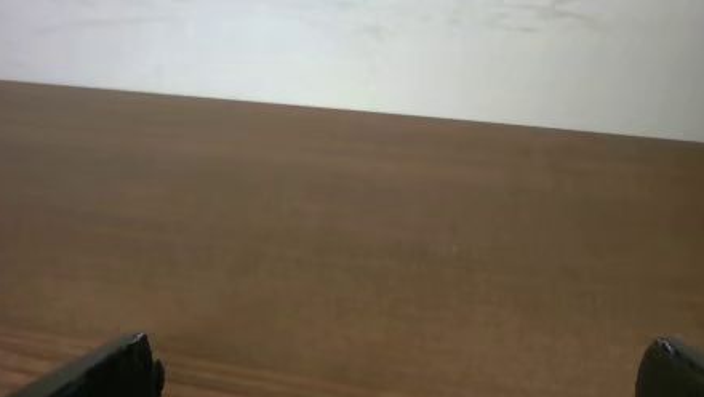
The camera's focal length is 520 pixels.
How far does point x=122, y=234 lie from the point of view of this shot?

Roughly 42.0 cm.

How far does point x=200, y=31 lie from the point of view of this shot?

Roughly 61.4 cm.

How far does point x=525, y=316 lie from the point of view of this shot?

Roughly 34.3 cm.

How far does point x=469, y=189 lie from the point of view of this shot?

Roughly 48.0 cm.

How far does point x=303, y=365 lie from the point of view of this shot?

Roughly 31.2 cm.

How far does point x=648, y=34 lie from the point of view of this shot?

Roughly 52.7 cm.

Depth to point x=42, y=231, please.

Somewhere near 42.4 cm.

